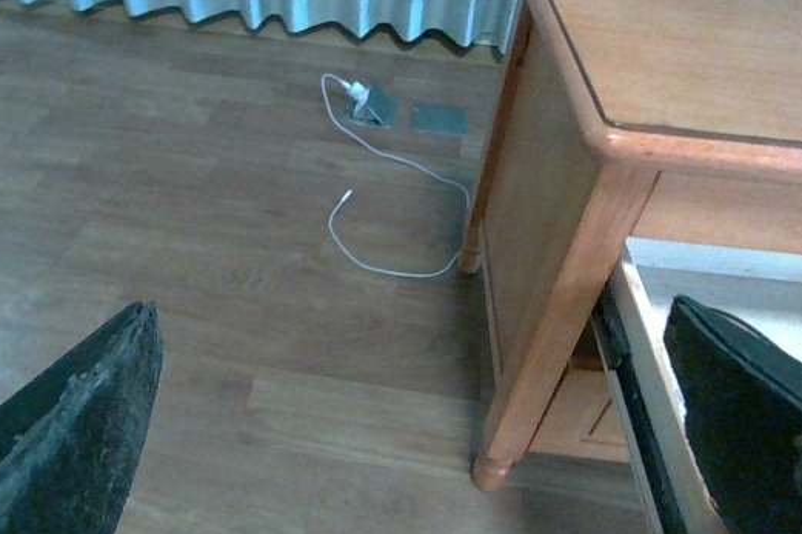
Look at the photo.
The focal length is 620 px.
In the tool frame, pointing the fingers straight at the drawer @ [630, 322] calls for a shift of 197 millimeters right and 225 millimeters down.
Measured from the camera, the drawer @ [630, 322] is 440 millimeters away.
